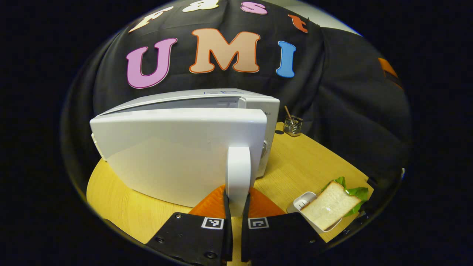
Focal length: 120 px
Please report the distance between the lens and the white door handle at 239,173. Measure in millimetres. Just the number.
103
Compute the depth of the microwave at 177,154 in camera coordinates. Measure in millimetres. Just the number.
128
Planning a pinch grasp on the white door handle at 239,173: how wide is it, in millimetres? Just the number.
23
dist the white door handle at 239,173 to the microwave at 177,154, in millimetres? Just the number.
79
